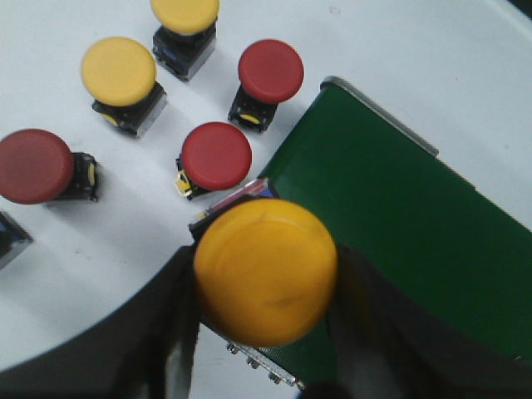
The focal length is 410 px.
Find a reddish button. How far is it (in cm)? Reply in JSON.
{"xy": [217, 150], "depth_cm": 21.9}
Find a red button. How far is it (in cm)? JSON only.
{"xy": [36, 158], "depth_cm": 20.2}
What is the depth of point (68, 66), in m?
0.28
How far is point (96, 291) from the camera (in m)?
0.27
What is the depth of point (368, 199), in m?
0.24
